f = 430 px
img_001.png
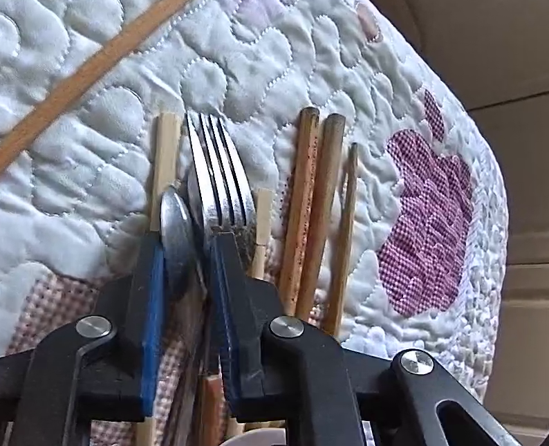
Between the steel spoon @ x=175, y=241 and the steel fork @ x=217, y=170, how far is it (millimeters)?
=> 30
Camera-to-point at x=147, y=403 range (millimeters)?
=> 72
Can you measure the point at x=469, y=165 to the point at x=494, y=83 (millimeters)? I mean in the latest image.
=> 900
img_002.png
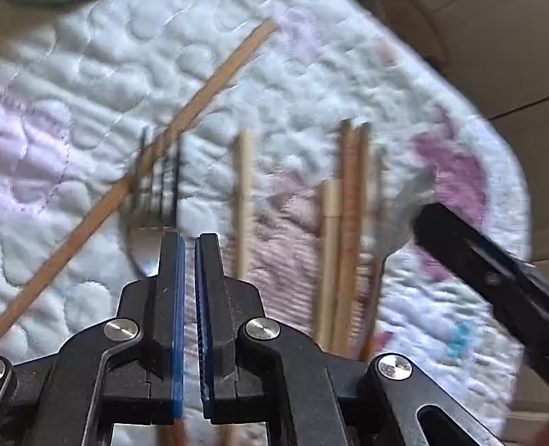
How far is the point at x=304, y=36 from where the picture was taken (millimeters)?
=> 240
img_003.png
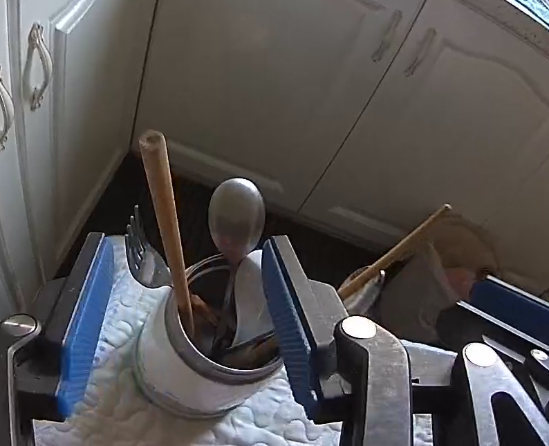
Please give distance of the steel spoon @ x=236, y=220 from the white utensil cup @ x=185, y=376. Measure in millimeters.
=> 103
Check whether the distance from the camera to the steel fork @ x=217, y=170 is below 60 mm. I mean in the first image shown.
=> no
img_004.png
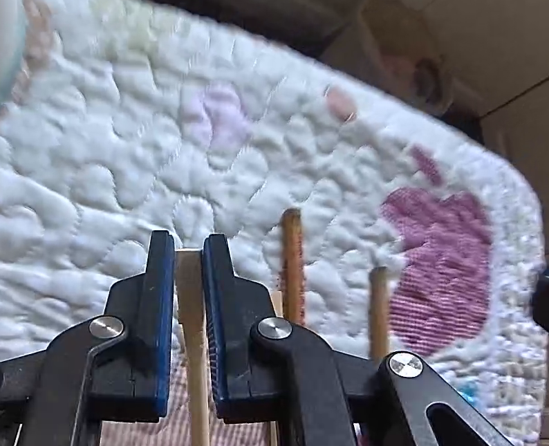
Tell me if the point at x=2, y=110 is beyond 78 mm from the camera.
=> yes
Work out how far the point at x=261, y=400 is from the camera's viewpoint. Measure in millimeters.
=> 75
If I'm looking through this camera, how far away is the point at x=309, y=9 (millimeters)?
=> 845
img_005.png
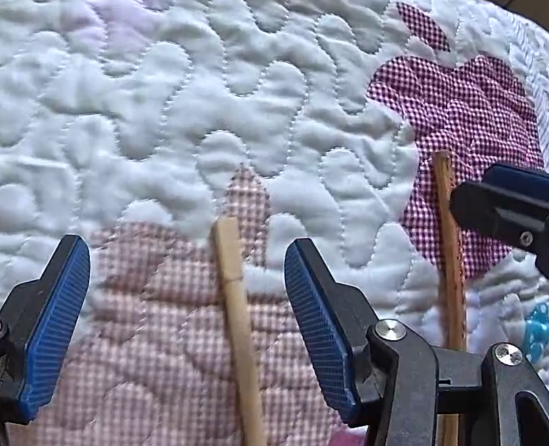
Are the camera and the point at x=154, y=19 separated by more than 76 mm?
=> yes
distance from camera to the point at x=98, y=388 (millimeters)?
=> 125
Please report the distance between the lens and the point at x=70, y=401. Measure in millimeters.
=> 121
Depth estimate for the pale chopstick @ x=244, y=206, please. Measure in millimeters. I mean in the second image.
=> 204
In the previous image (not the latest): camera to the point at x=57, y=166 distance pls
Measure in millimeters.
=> 168
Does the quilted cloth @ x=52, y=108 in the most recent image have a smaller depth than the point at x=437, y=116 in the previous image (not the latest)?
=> yes
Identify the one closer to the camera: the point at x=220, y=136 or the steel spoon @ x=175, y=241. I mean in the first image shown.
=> steel spoon @ x=175, y=241
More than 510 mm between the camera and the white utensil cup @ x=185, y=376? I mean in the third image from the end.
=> no
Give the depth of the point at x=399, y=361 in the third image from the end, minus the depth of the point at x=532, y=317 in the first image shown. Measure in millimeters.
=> -781
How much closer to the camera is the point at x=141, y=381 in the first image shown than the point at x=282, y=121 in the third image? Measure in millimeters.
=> 812
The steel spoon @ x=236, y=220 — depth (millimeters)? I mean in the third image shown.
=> 270
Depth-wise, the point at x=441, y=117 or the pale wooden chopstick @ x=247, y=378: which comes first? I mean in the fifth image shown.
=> pale wooden chopstick @ x=247, y=378
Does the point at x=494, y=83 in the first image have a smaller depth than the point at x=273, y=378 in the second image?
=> no
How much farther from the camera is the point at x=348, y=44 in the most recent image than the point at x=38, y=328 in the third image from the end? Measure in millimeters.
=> 105
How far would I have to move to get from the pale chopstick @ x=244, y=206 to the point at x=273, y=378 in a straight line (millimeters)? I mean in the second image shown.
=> 134
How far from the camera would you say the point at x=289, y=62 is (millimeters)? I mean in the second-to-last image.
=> 242
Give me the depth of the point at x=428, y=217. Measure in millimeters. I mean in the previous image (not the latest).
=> 278
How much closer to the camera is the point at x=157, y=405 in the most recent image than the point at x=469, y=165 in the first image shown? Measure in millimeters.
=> 168
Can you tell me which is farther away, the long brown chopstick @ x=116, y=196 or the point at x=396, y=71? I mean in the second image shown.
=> point at x=396, y=71
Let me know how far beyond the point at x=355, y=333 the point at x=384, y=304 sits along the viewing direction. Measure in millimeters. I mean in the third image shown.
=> 1017
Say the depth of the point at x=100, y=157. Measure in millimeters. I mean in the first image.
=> 123
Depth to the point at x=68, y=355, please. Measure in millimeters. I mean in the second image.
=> 71
